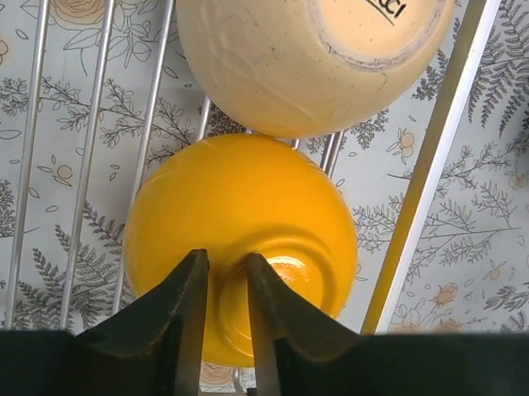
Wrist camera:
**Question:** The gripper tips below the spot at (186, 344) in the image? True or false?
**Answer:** false

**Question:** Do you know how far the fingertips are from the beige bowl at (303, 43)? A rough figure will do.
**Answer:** about 8 cm

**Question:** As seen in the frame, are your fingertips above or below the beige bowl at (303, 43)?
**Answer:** below

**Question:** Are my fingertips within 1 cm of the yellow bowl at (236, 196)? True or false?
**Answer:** false

